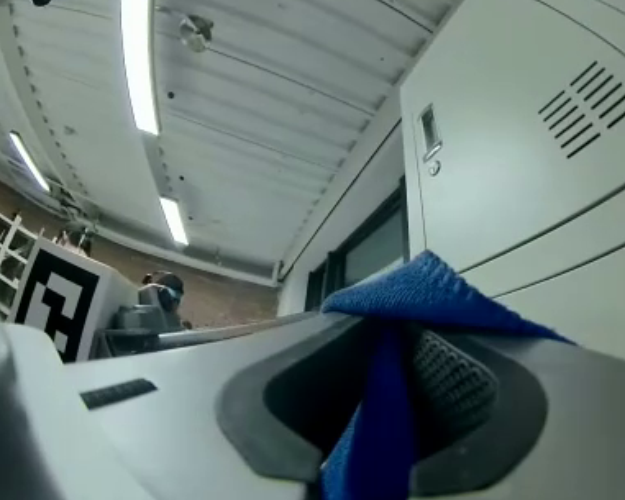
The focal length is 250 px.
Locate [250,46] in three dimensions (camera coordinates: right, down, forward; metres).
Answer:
(-0.484, -1.253, 1.298)

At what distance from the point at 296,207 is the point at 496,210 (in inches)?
111.99

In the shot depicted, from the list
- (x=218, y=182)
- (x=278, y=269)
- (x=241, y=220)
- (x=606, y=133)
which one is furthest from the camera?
(x=278, y=269)

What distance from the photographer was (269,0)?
1.006 m

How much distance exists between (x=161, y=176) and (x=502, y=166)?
10.733 ft

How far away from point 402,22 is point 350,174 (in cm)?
124.6

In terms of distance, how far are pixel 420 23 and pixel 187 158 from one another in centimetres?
245.9

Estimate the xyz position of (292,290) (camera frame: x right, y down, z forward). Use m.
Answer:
(-0.320, 0.655, 4.138)

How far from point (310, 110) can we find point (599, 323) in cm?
193.8

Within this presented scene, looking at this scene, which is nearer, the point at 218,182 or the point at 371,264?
the point at 371,264

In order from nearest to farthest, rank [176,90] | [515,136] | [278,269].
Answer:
[515,136] → [176,90] → [278,269]

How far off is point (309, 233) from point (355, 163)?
1351mm

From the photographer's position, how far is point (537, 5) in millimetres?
107

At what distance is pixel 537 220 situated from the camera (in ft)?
0.430

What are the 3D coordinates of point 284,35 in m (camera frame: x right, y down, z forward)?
(-0.252, -1.263, 1.189)

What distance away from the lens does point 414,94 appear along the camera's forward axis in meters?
0.365

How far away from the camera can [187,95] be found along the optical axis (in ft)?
5.743

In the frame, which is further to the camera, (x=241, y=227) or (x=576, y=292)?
(x=241, y=227)

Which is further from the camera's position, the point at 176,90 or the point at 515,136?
the point at 176,90

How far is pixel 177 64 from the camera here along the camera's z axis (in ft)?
4.919

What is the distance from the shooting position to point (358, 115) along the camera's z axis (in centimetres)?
163.2

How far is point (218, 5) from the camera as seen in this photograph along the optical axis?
3.527 ft

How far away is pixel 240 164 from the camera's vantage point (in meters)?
2.420
